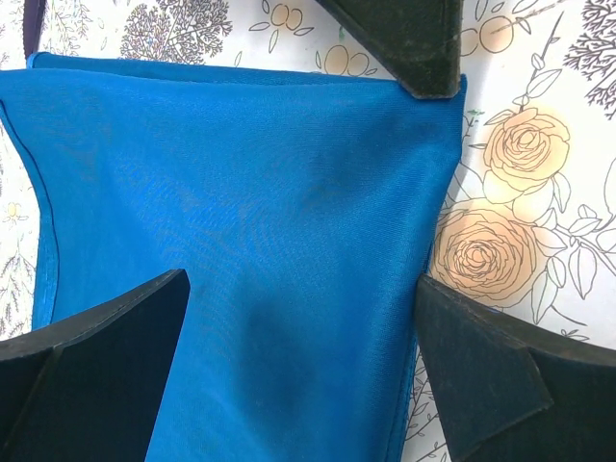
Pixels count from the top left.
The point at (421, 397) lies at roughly 15.6 centimetres from the camera.
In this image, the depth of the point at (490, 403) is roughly 8.6 centimetres.
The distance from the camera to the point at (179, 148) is 19.1 centimetres.
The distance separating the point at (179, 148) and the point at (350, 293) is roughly 11.2 centimetres.
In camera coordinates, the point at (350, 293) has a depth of 15.9 centimetres.
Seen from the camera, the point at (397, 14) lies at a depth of 10.2 centimetres.
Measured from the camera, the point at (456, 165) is 14.3 centimetres away.
